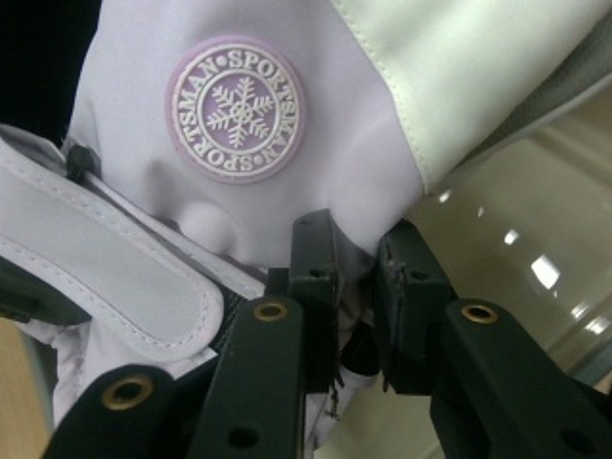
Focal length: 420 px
Q1. Is the round snowflake badge at (x=236, y=108) nearer the camera than the cloth at (x=349, y=316), or is it the reverse? Use a full sentence.
A1. Between the round snowflake badge at (x=236, y=108) and the cloth at (x=349, y=316), the lens is nearest to the round snowflake badge.

Q2. What's the range from the camera to the spot at pixel (x=48, y=153)? Use a full sentence.
A2. The distance from the camera to the spot at pixel (x=48, y=153) is 0.094 metres.

Q3. Could you work out the distance between the cloth at (x=349, y=316) and the spot at pixel (x=48, y=153)? Use a full sentence.
A3. Measured point to point, the cloth at (x=349, y=316) and the spot at pixel (x=48, y=153) are 0.081 metres apart.

Q4. what depth is the spot at pixel (x=312, y=305) at
Use a full sentence.
A4. Relative to the camera, the spot at pixel (x=312, y=305) sits at a depth of 0.076 metres.

Q5. Straight-line distance, the spot at pixel (x=71, y=173) to the round snowflake badge at (x=236, y=108)? Use a full sentence.
A5. The vector from the spot at pixel (x=71, y=173) to the round snowflake badge at (x=236, y=108) has a length of 0.042 metres.

Q6. Report the depth value at the spot at pixel (x=364, y=44). Use a full sentence.
A6. Along the camera's viewing axis, the spot at pixel (x=364, y=44) is 0.078 metres out.

Q7. Taking 0.2 metres as the threshold, is the spot at pixel (x=71, y=173) beyond it from the camera? (Y/N)
A7. N.

